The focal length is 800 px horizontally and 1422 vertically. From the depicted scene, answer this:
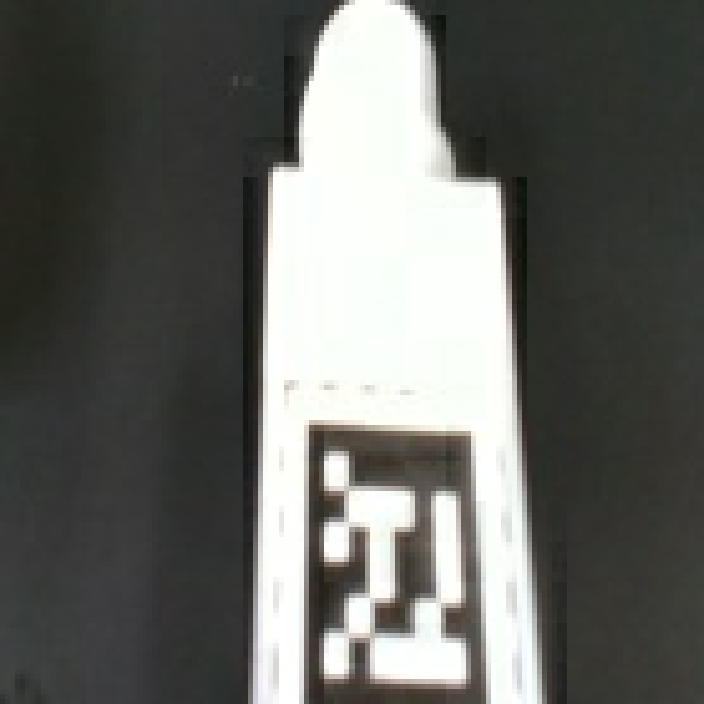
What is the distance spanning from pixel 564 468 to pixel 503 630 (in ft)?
0.16

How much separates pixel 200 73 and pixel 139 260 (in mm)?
27

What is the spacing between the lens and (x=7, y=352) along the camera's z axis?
127mm

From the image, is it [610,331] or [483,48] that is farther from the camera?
[483,48]

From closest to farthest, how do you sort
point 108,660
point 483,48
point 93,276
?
point 108,660 < point 93,276 < point 483,48

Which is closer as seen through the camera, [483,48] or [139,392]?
[139,392]

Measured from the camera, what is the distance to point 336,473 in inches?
3.48

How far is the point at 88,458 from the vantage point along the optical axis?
122 millimetres

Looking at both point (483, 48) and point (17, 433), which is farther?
point (483, 48)

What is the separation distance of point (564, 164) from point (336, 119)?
54mm

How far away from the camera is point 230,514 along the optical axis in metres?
0.12

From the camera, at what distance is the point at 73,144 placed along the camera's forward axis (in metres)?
0.14

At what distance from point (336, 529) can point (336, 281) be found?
0.02m

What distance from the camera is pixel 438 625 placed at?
3.28 inches

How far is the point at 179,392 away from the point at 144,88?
0.128ft

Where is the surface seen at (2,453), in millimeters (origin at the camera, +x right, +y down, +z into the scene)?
(-53, 9, 121)

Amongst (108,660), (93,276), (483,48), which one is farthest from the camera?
(483,48)

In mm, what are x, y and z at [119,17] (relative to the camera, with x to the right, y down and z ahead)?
(-45, -36, 153)

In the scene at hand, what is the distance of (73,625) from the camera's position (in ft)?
0.37

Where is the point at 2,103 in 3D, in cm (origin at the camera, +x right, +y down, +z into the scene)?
(-6.3, -2.5, 14.4)

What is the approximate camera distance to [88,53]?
149 millimetres

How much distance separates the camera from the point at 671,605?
0.12 metres

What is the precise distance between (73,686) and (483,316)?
0.06 m
